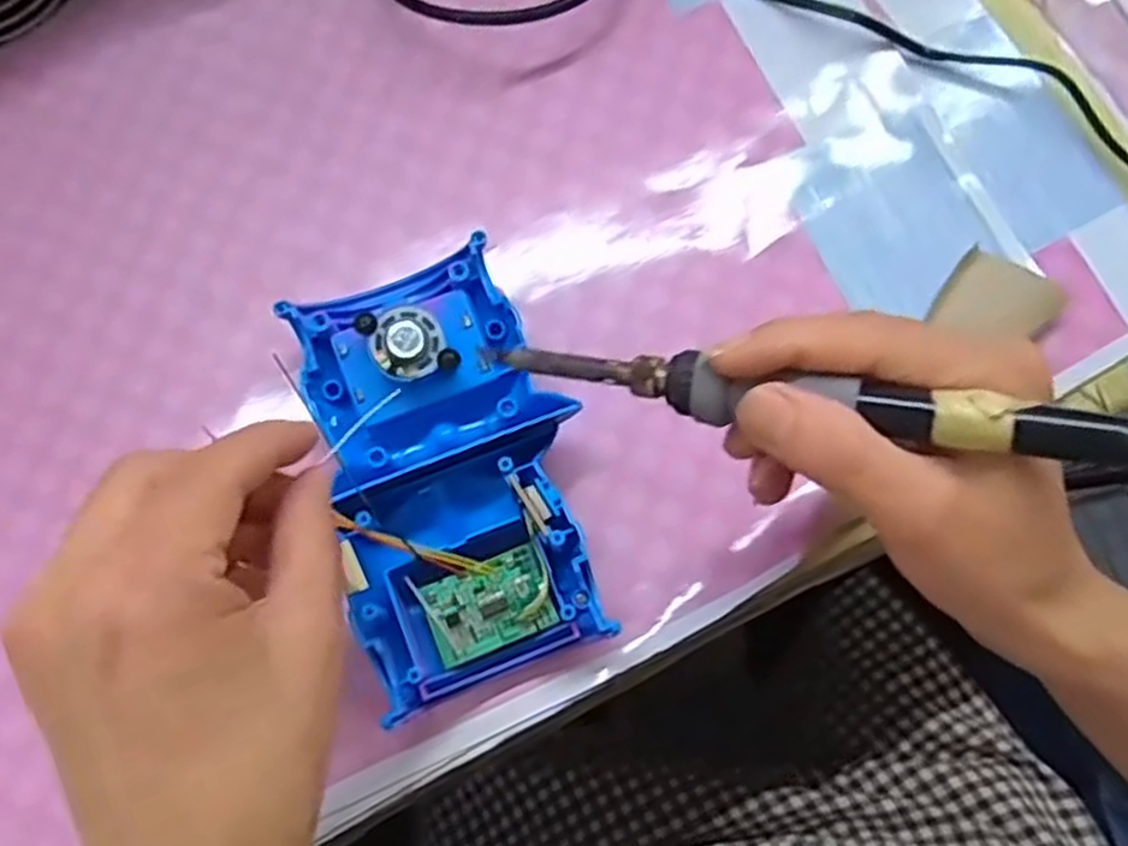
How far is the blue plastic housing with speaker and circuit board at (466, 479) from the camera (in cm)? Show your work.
Endpoints: (410, 274), (506, 672)
Physical size ≈ 14.9 cm
Size in pixels = sqrt((506 - 410)^2 + (672 - 274)^2) = 409 px
Focal length ≈ 870 px
Depth = focal length * physical size / size in pixels = 870 * 14.9 / 409 = 31.7 cm
